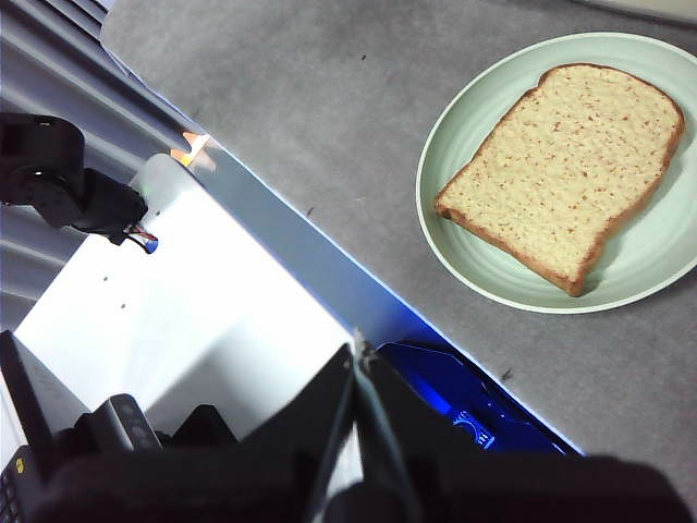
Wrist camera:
> So how far is the plate at pixel (x=651, y=251) from the bread at pixel (x=577, y=157)? Use millimetres.
74
> How wide is the bread from the gripper's point of view? Use millimetres.
112
> depth of the bread
Use millimetres.
323
